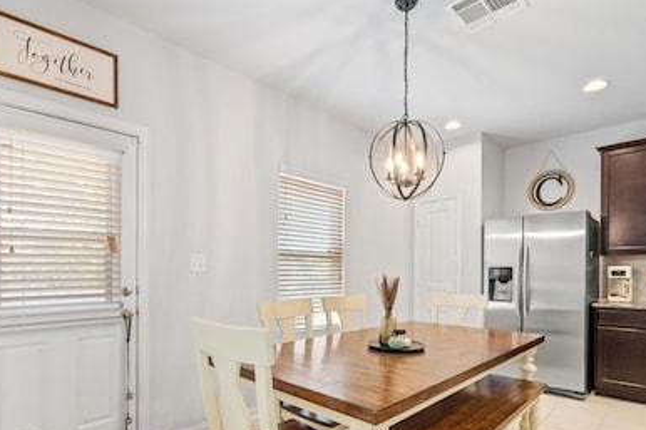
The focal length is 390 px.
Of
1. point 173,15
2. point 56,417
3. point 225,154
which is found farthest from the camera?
point 225,154

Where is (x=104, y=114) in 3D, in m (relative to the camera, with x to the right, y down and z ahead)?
(-1.34, -0.58, 2.45)

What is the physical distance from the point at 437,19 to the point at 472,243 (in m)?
2.51

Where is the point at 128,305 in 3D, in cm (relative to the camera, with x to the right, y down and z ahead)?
(-126, 59, 240)

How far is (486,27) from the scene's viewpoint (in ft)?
8.82

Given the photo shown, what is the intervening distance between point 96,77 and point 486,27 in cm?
242

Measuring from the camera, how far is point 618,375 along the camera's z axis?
349cm

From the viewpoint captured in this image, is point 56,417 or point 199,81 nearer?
point 56,417

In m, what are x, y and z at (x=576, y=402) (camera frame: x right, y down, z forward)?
(2.32, 1.74, 3.44)

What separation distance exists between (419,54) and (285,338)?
7.19 ft

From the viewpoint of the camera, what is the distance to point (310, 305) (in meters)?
2.54

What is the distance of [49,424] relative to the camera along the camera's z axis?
1.99m

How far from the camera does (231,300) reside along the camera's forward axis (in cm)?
295

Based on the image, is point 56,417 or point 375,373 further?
point 56,417

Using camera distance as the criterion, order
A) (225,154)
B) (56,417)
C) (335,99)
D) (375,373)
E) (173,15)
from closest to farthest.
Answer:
(375,373)
(56,417)
(173,15)
(225,154)
(335,99)

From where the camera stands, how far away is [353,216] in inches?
164

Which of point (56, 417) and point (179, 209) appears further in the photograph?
point (179, 209)

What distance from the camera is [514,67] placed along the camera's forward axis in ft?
10.4

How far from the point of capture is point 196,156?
2.88 metres

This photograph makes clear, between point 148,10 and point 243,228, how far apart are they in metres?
1.51

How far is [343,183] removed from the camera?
4078 mm

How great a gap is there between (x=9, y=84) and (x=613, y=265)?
5.36 metres

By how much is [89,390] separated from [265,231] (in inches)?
66.4
